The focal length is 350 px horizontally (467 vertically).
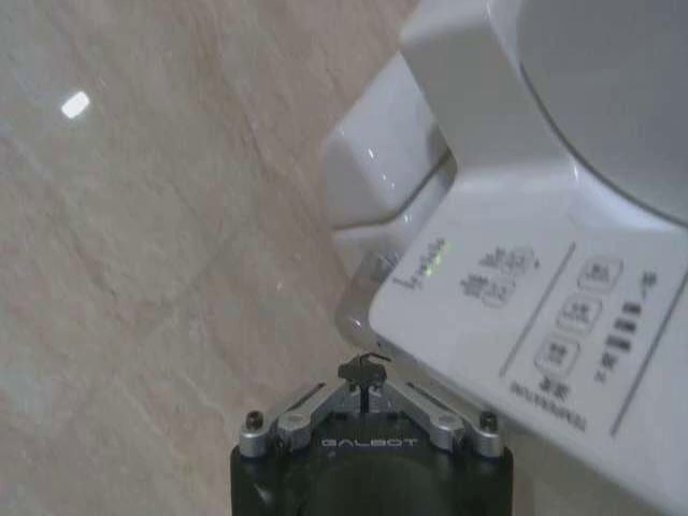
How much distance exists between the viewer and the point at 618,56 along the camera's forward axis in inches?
4.98

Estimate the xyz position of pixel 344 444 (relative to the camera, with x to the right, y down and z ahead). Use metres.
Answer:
(-0.001, 0.046, 0.118)

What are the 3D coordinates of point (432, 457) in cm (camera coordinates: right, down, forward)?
(2.9, 4.9, 11.6)

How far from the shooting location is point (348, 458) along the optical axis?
0.109 m

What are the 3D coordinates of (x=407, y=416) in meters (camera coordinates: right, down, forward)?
(0.025, 0.046, 0.138)

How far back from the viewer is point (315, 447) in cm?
11.7

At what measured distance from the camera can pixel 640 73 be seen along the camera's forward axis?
12.4 cm

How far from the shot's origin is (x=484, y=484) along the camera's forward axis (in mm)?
108

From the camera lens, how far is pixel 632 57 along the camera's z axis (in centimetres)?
12.3

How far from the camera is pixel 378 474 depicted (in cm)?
10.2

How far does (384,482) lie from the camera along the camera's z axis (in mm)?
102

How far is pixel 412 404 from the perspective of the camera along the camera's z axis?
0.458 ft
